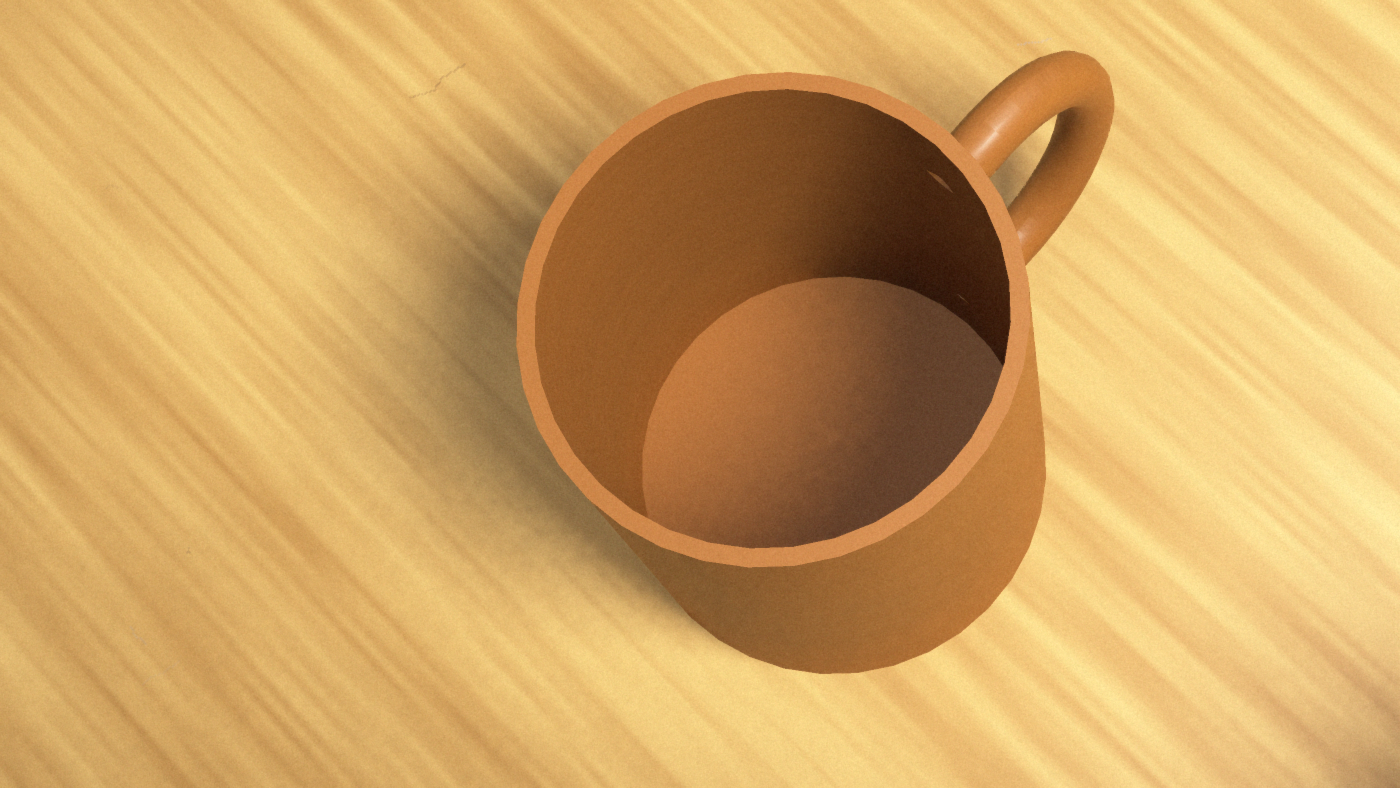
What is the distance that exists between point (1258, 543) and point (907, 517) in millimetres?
120

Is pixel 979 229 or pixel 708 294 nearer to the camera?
pixel 979 229

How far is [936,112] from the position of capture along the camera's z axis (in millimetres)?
521

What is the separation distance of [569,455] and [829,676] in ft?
0.36

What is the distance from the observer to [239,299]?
21.01 inches

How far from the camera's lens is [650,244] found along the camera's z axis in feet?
1.50

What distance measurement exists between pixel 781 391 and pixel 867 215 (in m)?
0.05

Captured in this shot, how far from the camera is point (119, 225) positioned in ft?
1.78

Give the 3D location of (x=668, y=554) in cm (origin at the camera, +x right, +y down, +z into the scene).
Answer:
(-0.5, 2.5, 40.4)

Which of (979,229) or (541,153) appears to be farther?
(541,153)

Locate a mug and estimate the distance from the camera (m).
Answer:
[810,351], 0.507 m

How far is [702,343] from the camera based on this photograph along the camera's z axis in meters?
0.51

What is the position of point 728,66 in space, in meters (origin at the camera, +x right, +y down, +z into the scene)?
(0.006, -0.068, 0.531)

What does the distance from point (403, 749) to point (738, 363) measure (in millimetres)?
101

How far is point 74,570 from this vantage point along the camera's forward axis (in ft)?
1.72

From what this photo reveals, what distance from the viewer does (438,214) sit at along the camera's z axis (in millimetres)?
532

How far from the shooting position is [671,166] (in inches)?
17.16

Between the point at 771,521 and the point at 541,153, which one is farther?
the point at 541,153
